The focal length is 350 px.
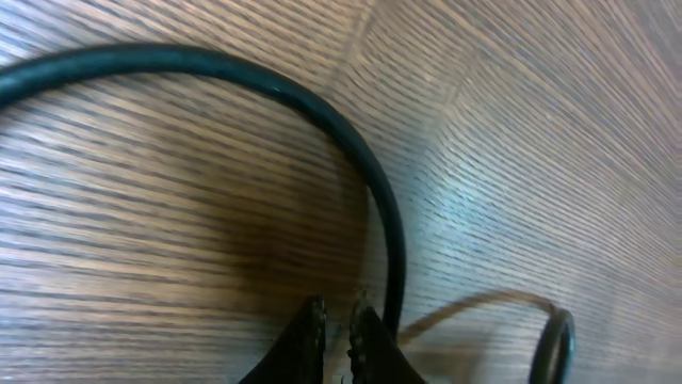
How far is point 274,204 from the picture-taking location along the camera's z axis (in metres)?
0.088

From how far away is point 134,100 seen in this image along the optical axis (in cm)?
6.9

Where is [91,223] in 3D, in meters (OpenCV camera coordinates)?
(-0.052, 0.006, 0.071)

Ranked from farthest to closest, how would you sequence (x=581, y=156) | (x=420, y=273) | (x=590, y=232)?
1. (x=590, y=232)
2. (x=581, y=156)
3. (x=420, y=273)

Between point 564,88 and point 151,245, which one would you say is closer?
point 151,245

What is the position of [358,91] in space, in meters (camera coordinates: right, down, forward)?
(0.004, -0.027, 0.091)

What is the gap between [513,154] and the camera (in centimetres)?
12.5

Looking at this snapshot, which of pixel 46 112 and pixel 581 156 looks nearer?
pixel 46 112

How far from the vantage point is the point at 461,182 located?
0.384ft

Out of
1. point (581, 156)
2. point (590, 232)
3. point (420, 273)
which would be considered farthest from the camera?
point (590, 232)

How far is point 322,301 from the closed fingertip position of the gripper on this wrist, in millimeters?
7

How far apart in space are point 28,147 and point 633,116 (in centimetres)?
21.6

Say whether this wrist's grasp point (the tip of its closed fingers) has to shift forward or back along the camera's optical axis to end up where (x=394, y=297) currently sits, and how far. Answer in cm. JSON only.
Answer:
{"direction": "forward", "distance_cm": 1.9}

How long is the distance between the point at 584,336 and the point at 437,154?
0.167 metres

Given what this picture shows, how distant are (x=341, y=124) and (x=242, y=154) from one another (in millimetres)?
26

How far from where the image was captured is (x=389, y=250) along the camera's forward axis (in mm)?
108

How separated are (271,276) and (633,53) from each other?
17.2 cm

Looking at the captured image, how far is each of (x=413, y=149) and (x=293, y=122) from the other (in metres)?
0.039

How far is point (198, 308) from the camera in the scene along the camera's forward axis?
0.281 feet

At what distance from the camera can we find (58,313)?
72 millimetres

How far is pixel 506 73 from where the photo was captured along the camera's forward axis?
0.114m

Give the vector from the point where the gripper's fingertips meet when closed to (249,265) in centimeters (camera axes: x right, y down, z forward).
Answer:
(-2.3, -1.5, -0.6)

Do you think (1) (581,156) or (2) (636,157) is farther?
(2) (636,157)

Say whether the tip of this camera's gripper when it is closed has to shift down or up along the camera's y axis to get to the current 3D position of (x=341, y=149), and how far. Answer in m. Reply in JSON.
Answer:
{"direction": "up", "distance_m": 0.045}

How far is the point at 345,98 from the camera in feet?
0.294

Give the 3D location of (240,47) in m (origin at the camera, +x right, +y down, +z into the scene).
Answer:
(-0.022, -0.032, 0.075)

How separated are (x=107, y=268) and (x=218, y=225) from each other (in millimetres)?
25
